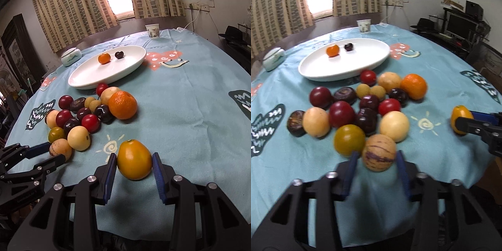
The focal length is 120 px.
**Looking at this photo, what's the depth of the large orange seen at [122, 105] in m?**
0.172 metres.

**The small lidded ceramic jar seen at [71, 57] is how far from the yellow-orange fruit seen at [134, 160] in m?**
0.712 metres.

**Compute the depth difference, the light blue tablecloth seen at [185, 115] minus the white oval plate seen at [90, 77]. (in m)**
-0.186 metres.

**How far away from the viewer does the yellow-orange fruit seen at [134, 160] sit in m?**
0.105 metres.

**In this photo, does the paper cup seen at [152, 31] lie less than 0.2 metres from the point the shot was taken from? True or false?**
False.

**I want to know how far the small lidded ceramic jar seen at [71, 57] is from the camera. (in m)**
0.563 metres.

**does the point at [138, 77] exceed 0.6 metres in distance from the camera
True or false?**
False.

